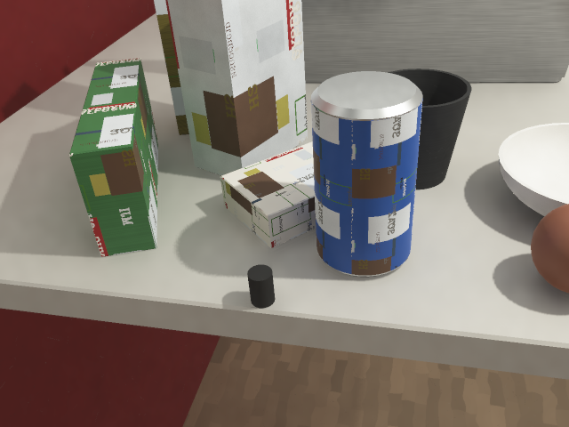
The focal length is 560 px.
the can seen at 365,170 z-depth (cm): 32.8
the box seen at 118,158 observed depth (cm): 37.5
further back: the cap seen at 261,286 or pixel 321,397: pixel 321,397
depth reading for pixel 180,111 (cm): 56.1
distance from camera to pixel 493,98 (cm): 60.1
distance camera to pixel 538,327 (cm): 33.3
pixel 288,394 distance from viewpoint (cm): 141.5
